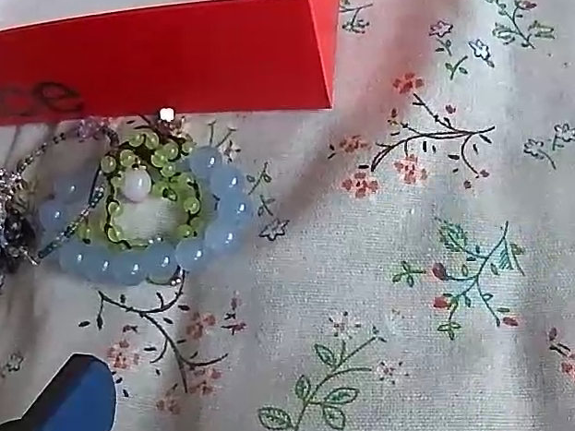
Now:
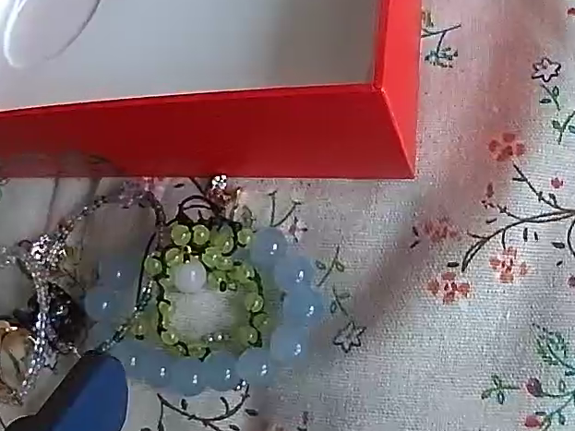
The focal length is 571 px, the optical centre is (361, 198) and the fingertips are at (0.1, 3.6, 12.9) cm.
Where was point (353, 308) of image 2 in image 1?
[278, 209]
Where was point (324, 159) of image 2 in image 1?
[256, 90]
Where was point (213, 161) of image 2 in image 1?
[164, 91]
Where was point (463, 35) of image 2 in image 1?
[374, 10]
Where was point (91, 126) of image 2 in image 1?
[67, 50]
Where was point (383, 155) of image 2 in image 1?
[306, 81]
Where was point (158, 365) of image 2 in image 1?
[101, 259]
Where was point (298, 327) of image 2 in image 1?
[230, 222]
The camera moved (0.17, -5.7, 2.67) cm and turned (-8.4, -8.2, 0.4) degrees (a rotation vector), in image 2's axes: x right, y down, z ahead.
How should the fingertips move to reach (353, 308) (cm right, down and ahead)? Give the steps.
Same point in image 1: (278, 209)
Lens distortion: small
Without the rotation = (278, 209) rotated by (8.4, 8.2, -0.4) degrees = (360, 125)
Disparity in y = 125 − 308 = -183 px
Pixels from centre = 125 − 198 = -73 px
Depth = (focal length × move down − pixels from centre × move ahead) / disparity = (571 × (-5.7) − (-73) × 2.67) / (-183) = (-3254.7 − (-194.91)) / (-183) = -3059.79 / (-183) = 16.7 cm
Right of the camera = (x − centre x) × depth / focal length = (353 − 361) × 16.7 / 571 = -0.2 cm
Down from the camera = (y − centre y) × depth / focal length = (308 − 198) × 16.7 / 571 = 3.2 cm
From the fingertips = (right, down, depth) − fingertips = (-0.2, 3.2, 16.7) − (0.1, 3.6, 12.9) = (-0.3, -0.4, 3.8) cm
Would the fingertips close on that exact spot? no
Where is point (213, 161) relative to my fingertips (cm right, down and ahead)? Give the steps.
Same point in image 1: (164, 91)
Lens distortion: large, but it mostly cancels out here
Without the rotation = (164, 91) rotated by (8.4, 8.2, -0.4) degrees = (245, 8)
Disparity in y = 8 − 161 = -153 px
Pixels from centre = 8 − 198 = -190 px
Depth = (focal length × move down − pixels from centre × move ahead) / disparity = (571 × (-5.7) − (-190) × 2.67) / (-153) = (-3254.7 − (-507.3)) / (-153) = -2747.4 / (-153) = 18.0 cm
Right of the camera = (x − centre x) × depth / focal length = (213 − 361) × 18.0 / 571 = -4.7 cm
Down from the camera = (y − centre y) × depth / focal length = (161 − 198) × 18.0 / 571 = -1.2 cm
From the fingertips = (right, down, depth) − fingertips = (-4.7, -1.2, 18.0) − (0.1, 3.6, 12.9) = (-4.8, -4.8, 5.1) cm
Would the fingertips close on that exact spot? no
